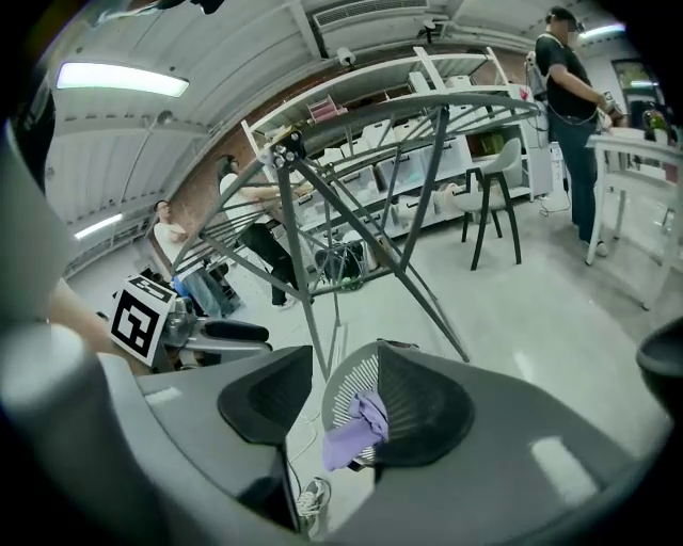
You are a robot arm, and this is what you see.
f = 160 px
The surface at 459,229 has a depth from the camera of 1.474 m.
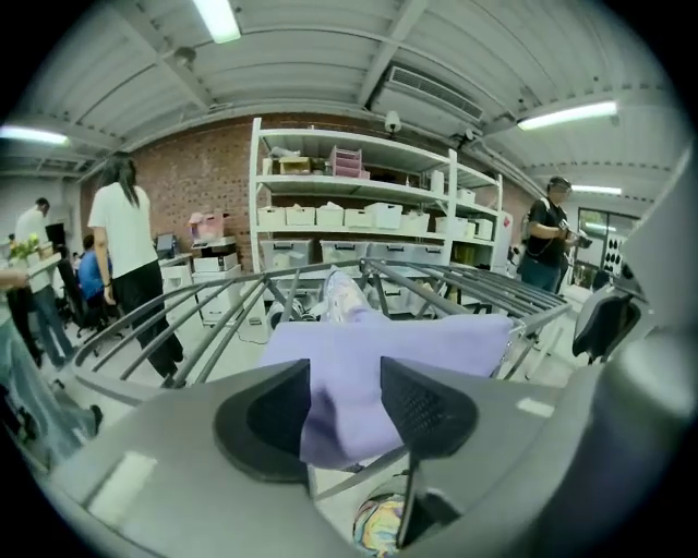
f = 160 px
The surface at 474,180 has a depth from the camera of 1.697 m.
